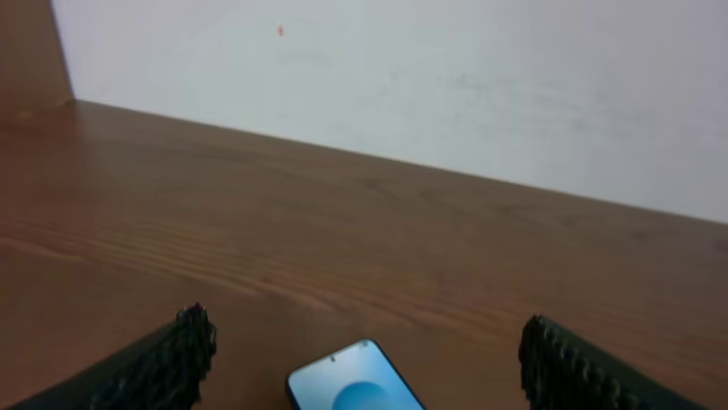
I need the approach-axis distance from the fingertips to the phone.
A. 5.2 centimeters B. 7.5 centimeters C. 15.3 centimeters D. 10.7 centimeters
D
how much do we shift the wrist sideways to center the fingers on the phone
0.9 centimeters left
